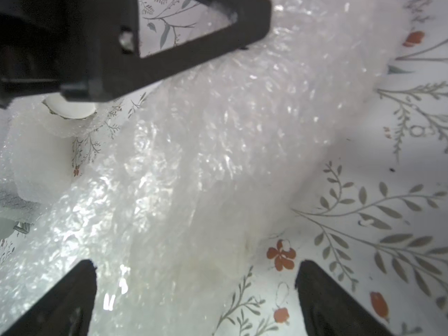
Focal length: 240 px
(1) How far is it, along the gripper's heading, from the fingertips to the white vase seen at (72, 111) (centimeters)? Digits only.
Solution: 28.4
(2) What's the lateral misalignment of the white vase seen at (72, 111) relative to the jaws (centimeters)?
Solution: left: 19.7
